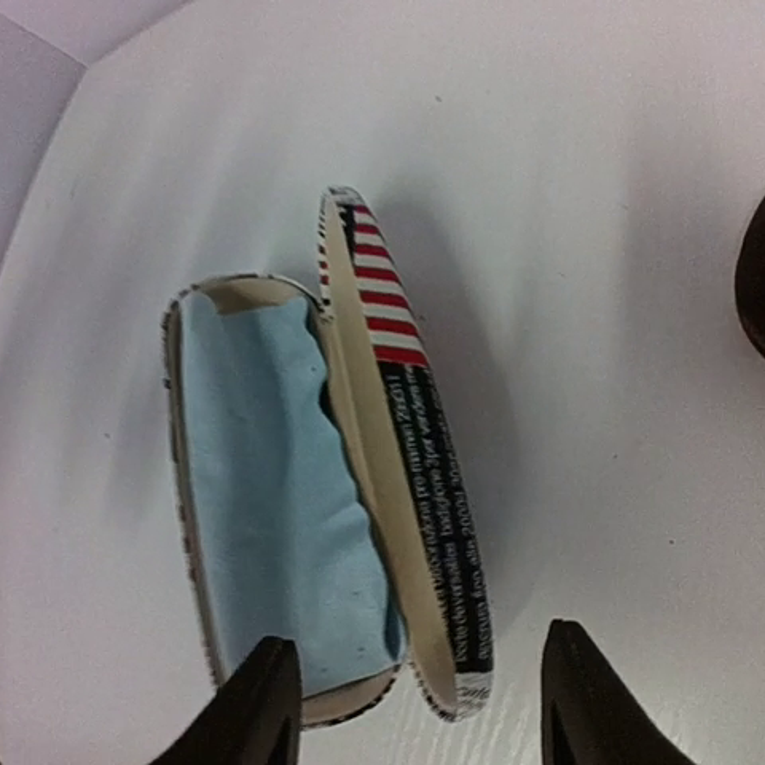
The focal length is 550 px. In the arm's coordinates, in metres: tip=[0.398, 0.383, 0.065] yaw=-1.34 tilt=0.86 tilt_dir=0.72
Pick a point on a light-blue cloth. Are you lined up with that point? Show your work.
Light-blue cloth: pixel (295, 572)
Spot straight below the gripper: (445, 646)
Error right in the picture ≈ -0.068 m
Error up in the picture ≈ 0.011 m
Picture right, in the arm's axes = (cos(yaw), sin(yaw)) = (cos(-1.34), sin(-1.34)) = (0.229, -0.973)
Picture up, in the arm's axes = (-sin(yaw), cos(yaw)) = (0.973, 0.229)
Move = error right · picture right + error up · picture up = -0.068 · (0.229, -0.973) + 0.011 · (0.973, 0.229) = (-0.005, 0.069) m
New position = tip + move = (0.398, 0.383) + (-0.005, 0.069) = (0.393, 0.452) m
Length of the move = √((-0.005)² + 0.069²) = 0.069 m
Lined up (within 0.02 m)? 0.069 ≥ 0.02, so no
